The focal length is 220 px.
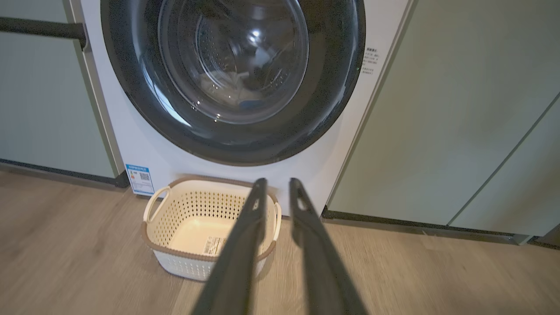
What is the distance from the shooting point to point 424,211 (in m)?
0.627

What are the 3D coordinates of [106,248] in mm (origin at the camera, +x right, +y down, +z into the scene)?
(-444, 246, 536)

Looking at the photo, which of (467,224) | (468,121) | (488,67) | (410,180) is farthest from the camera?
(467,224)

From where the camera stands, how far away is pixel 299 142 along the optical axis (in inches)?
18.21

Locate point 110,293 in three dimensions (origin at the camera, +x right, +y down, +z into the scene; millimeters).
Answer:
(-374, 312, 454)

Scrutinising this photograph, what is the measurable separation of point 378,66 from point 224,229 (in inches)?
22.21

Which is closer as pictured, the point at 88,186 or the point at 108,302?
the point at 108,302

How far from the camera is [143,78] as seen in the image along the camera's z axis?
42.5 cm

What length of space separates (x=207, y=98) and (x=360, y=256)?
598 millimetres

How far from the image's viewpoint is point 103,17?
34.6 centimetres

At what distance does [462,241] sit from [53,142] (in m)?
1.311

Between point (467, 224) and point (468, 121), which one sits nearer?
point (468, 121)

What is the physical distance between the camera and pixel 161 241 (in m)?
0.515

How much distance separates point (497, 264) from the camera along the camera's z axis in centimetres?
66.5

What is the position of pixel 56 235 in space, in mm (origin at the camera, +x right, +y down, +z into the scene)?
(-591, 220, 538)

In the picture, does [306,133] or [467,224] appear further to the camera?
[467,224]

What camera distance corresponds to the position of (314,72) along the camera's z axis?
39.3cm

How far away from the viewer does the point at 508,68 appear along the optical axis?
390 mm

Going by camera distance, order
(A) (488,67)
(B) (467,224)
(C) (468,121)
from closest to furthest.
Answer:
1. (A) (488,67)
2. (C) (468,121)
3. (B) (467,224)

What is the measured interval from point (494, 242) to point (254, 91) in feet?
3.287

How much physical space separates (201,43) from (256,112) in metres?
0.175

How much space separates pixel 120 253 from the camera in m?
0.530

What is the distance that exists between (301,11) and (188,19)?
214mm
